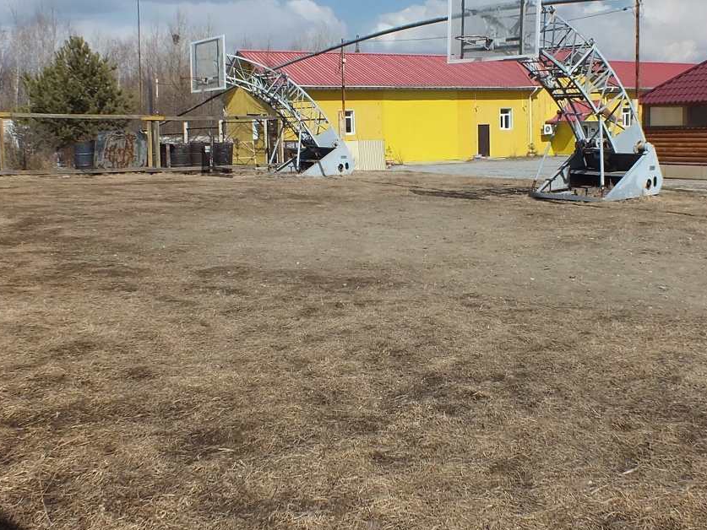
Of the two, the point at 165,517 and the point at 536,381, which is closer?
the point at 165,517

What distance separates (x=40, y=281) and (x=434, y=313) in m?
4.21

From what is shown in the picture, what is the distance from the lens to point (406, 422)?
4.52 metres

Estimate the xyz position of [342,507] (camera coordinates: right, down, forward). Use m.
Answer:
(-0.04, 1.08, 3.58)

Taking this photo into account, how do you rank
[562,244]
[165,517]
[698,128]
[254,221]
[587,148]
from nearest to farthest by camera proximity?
[165,517], [562,244], [254,221], [587,148], [698,128]

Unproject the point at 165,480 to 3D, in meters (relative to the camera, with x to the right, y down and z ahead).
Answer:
(-0.89, 1.02, 3.87)

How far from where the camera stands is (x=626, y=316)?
22.4 ft

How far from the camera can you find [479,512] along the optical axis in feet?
11.5

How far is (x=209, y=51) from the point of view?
96.2ft

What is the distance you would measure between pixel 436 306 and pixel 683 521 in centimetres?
397

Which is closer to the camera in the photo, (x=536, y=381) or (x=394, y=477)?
(x=394, y=477)

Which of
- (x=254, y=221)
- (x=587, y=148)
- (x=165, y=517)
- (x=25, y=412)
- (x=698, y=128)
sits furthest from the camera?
(x=698, y=128)

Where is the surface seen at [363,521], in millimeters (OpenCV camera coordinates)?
(49, 1105, 3464)

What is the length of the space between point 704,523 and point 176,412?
9.47 ft

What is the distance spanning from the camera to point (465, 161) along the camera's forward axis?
37244 millimetres

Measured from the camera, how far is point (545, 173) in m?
28.1

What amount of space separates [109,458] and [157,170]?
2458 centimetres

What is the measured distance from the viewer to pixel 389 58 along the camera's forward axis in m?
39.8

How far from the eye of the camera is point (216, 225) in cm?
1320

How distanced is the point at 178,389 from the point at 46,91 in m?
28.3

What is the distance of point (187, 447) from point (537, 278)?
17.4ft

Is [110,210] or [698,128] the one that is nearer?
[110,210]

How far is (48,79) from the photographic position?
30.3 meters
